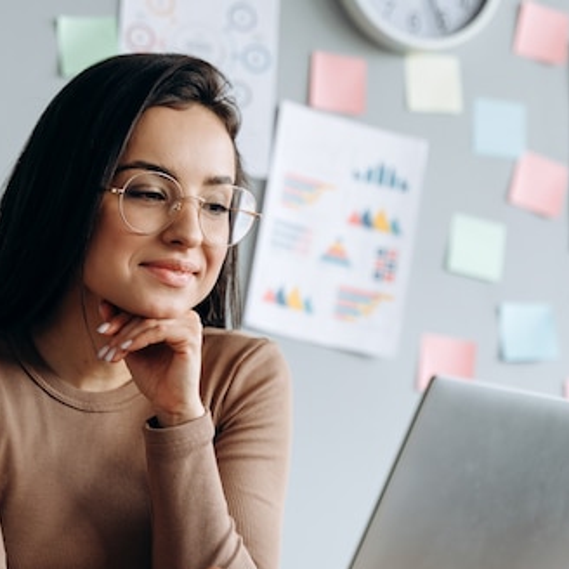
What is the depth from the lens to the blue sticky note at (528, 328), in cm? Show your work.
Edge pixels: (528, 302), (528, 363)
True size across the line of sight ≈ 10.7 cm
Size in the image = 363 - 302 = 61 px
Focal length ≈ 1400 px
Distance = focal length · true size / size in the image = 1400 · 10.7 / 61 = 245.6 cm
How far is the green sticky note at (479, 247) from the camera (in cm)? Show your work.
Edge pixels: (447, 240), (505, 253)
True size across the line of sight ≈ 10.4 cm
Size in the image = √((505 - 447)² + (253 - 240)²) = 59 px
Distance = focal length · true size / size in the image = 1400 · 10.4 / 59 = 246.8 cm
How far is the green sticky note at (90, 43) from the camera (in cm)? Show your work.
Edge pixels: (56, 47), (118, 47)
True size across the line of sight ≈ 9.8 cm
Size in the image = 118 - 56 = 62 px
Distance = focal length · true size / size in the image = 1400 · 9.8 / 62 = 221.3 cm
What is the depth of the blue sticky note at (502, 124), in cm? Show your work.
Edge pixels: (499, 99), (499, 157)
True size across the line of sight ≈ 10.3 cm
Size in the image = 157 - 99 = 58 px
Distance = focal length · true size / size in the image = 1400 · 10.3 / 58 = 248.6 cm
